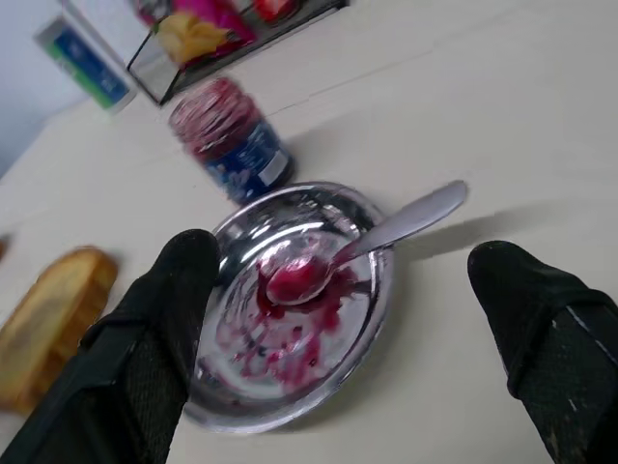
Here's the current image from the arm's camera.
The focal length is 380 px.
Operator: Camera distance of the spoon seen at (x=387, y=233)? Answer in a sentence.
Robot: Seen from the camera, the spoon seen at (x=387, y=233) lies at a depth of 181 mm.
Operator: Give me the depth of the spot at pixel (x=315, y=326). Answer in a sentence.
Robot: The distance between the lens and the spot at pixel (x=315, y=326) is 193 mm.
Operator: Is it the spot at pixel (x=217, y=363) or the spot at pixel (x=312, y=105) that's farther from the camera? Answer in a sentence.
Robot: Between the spot at pixel (x=217, y=363) and the spot at pixel (x=312, y=105), the object deeper in the scene is the spot at pixel (x=312, y=105).
Operator: For this image, determine the depth of the spot at pixel (x=435, y=74). Answer in a sentence.
Robot: The distance from the camera to the spot at pixel (x=435, y=74) comes out to 275 mm.
Operator: Work out which of the spot at pixel (x=359, y=441) and the spot at pixel (x=52, y=305) is closer to the camera. Answer in a sentence.
Robot: Of the spot at pixel (x=359, y=441) and the spot at pixel (x=52, y=305), the camera is closer to the spot at pixel (x=359, y=441).
Operator: depth of the spot at pixel (x=444, y=48)
Answer in a sentence.
Robot: The spot at pixel (x=444, y=48) lies at roughly 287 mm from the camera.
Operator: how far apart the spoon seen at (x=387, y=233) and the spot at pixel (x=217, y=363)
Answer in a sentence.
Robot: The estimated distance from the spot at pixel (x=217, y=363) to the spoon seen at (x=387, y=233) is 118 mm.
